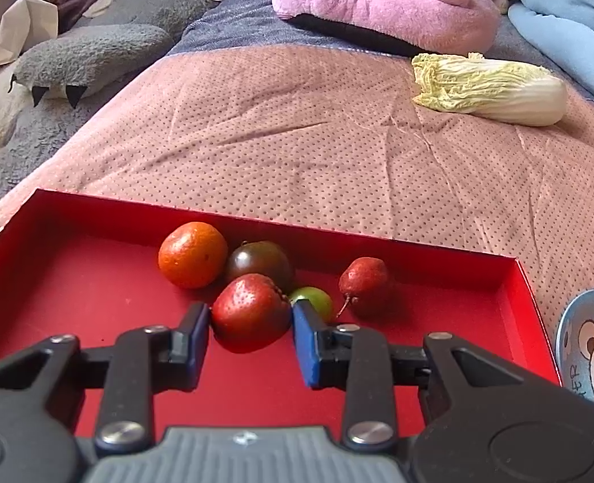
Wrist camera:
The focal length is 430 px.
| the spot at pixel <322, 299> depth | 0.229 m |
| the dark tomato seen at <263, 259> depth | 0.233 m |
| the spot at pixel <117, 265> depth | 0.248 m |
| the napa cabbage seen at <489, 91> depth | 0.441 m |
